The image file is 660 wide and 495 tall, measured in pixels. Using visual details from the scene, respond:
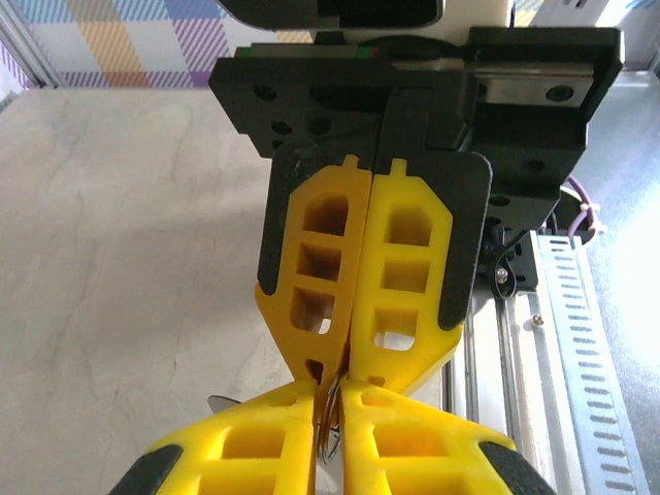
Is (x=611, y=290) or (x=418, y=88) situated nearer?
(x=418, y=88)

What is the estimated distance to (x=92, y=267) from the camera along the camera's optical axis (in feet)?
1.461

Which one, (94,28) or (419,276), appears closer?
(419,276)

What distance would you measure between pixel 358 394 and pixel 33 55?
0.917 m

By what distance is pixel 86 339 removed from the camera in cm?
39.1

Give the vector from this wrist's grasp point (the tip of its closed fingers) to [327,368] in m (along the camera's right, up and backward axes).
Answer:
(0.000, 0.007, -0.003)

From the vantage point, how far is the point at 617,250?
0.399 m

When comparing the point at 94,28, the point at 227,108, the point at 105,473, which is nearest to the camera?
the point at 227,108

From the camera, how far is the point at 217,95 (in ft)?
0.371

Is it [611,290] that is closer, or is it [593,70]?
[593,70]

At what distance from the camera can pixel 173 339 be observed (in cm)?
38.2

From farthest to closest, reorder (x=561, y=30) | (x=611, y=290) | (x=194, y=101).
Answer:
(x=194, y=101) → (x=611, y=290) → (x=561, y=30)

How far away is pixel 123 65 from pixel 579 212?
770 millimetres

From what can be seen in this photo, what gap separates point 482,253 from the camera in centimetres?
38.8

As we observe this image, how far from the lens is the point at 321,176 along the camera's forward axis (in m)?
0.099

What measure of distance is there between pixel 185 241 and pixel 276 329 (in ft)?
1.265

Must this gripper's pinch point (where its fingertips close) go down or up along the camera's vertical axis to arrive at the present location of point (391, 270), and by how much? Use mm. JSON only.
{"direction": "up", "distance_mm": 30}

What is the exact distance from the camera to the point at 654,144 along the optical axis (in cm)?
48.2

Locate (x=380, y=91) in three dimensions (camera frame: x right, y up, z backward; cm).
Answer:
(1.4, 3.9, -9.9)

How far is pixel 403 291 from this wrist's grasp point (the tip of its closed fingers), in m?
0.032

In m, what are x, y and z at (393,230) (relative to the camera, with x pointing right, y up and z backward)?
(0.017, 0.005, -0.099)

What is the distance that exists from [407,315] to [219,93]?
0.256 feet

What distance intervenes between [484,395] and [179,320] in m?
0.284

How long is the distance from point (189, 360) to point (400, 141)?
333mm

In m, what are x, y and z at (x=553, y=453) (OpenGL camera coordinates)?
(0.170, -0.152, -0.298)

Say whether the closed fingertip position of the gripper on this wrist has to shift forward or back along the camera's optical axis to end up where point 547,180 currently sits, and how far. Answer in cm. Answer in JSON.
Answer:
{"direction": "forward", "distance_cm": 2.8}

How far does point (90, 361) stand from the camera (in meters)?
0.376
